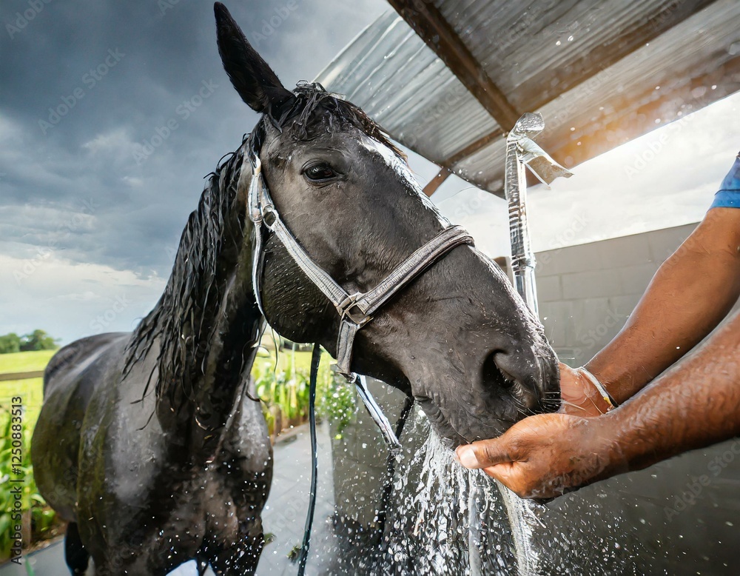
[request] Give the depth of the metal pole at <519, 198> relative to the camera. No need to be exact.
[reply] Approximately 112 cm.
[request] What distance is the black lead rope at <314, 460> from the camera at? No need to be exact.
[reply] Approximately 101 cm.
[request] distance camera the spot at pixel <690, 97>
No need to be exact.
[reply] Approximately 138 cm.
[request] Camera-wise, the spot at pixel <303, 268> or the spot at pixel <205, 280>, which is closer?
[reply] The spot at pixel <303, 268>.
[request] How far into the scene is the spot at pixel <359, 223>, counting from the camera? No need to be exact.
[reply] Approximately 69 cm.
[request] Distance, the metal pole at <519, 198> to the black lead rope at <314, 460>? No need to be exact.
[reply] Approximately 99 cm.
